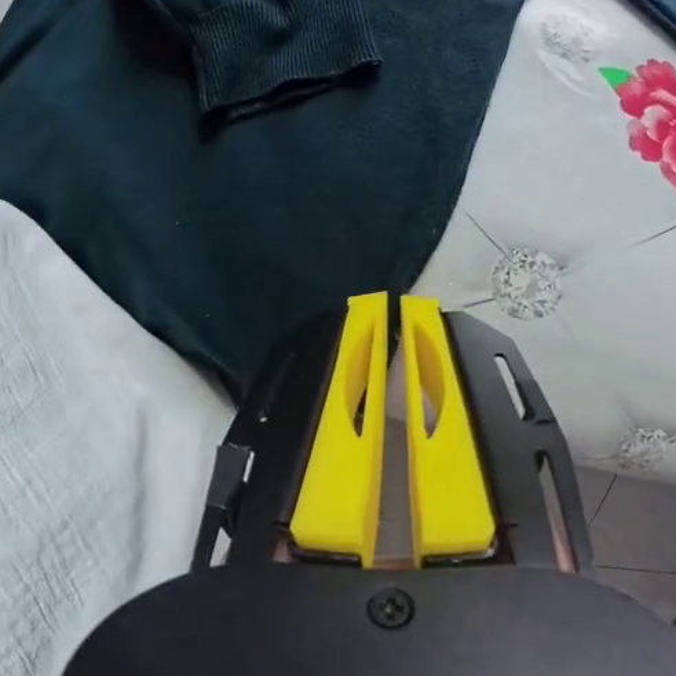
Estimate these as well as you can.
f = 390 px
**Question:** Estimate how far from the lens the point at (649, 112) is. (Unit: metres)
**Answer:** 0.163

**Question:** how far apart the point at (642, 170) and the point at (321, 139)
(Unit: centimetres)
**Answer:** 19.2

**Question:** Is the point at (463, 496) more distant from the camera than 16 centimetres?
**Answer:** no

